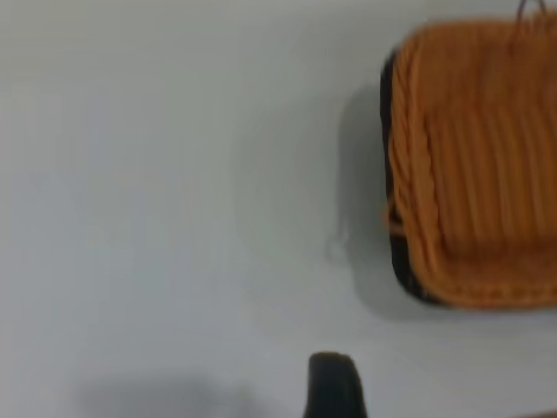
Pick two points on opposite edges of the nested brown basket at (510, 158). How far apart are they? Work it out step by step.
Physical size ≈ 20.6 cm
Edge pixels: (498, 19), (498, 308)
Apparent size = 308 − 19 = 289 px
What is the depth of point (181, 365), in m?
0.568
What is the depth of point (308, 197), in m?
0.614
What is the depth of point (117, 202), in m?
0.602
